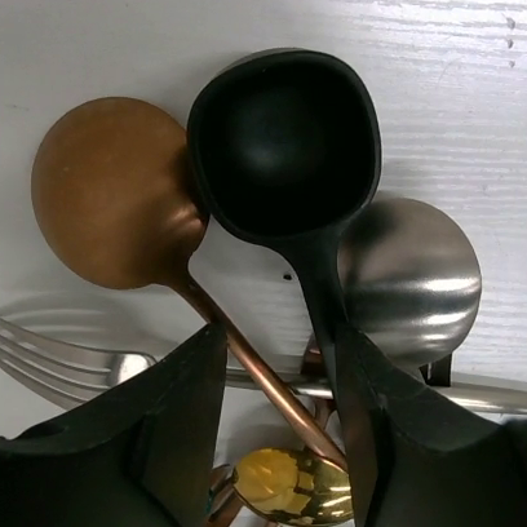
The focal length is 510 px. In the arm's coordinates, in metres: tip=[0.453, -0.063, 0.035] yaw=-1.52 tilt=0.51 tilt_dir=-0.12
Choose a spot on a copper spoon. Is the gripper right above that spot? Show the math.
Copper spoon: pixel (119, 216)
Where the gripper would land: (273, 306)
Gap right in the picture ≈ -0.039 m
Gap up in the picture ≈ 0.038 m
Picture right, in the arm's axes = (cos(yaw), sin(yaw)) = (cos(-1.52), sin(-1.52)) = (0.051, -0.999)
Picture up, in the arm's axes = (-sin(yaw), cos(yaw)) = (0.999, 0.051)
Move = gap right × picture right + gap up × picture up = -0.039 × (0.051, -0.999) + 0.038 × (0.999, 0.051) = (0.036, 0.041) m
Goal = tip + move = (0.453, -0.063) + (0.036, 0.041) = (0.489, -0.022) m
Distance to move = √(0.036² + 0.041²) = 0.055 m
Lined up (within 0.02 m)? 0.055 ≥ 0.02, so no
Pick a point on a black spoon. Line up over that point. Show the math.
Black spoon: pixel (283, 129)
Where the gripper would land: (273, 306)
Gap right in the picture ≈ 0.003 m
Gap up in the picture ≈ 0.058 m
Picture right, in the arm's axes = (cos(yaw), sin(yaw)) = (cos(-1.52), sin(-1.52)) = (0.051, -0.999)
Picture up, in the arm's axes = (-sin(yaw), cos(yaw)) = (0.999, 0.051)
Move = gap right × picture right + gap up × picture up = 0.003 × (0.051, -0.999) + 0.058 × (0.999, 0.051) = (0.058, 0.000) m
Goal = tip + move = (0.453, -0.063) + (0.058, 0.000) = (0.511, -0.063) m
Distance to move = √(0.058² + 0.000²) = 0.058 m
Already lined up (within 0.02 m)? 0.058 ≥ 0.02, so no
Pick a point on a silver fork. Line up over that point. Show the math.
Silver fork: pixel (67, 373)
Where the gripper would land: (273, 306)
Gap right in the picture ≈ -0.070 m
Gap up in the picture ≈ -0.022 m
Picture right, in the arm's axes = (cos(yaw), sin(yaw)) = (cos(-1.52), sin(-1.52)) = (0.051, -0.999)
Picture up, in the arm's axes = (-sin(yaw), cos(yaw)) = (0.999, 0.051)
Move = gap right × picture right + gap up × picture up = -0.070 × (0.051, -0.999) + (-0.022) × (0.999, 0.051) = (-0.026, 0.069) m
Goal = tip + move = (0.453, -0.063) + (-0.026, 0.069) = (0.427, 0.006) m
Distance to move = √((-0.026)² + 0.069²) = 0.074 m
Already lined up (within 0.02 m)? 0.074 ≥ 0.02, so no
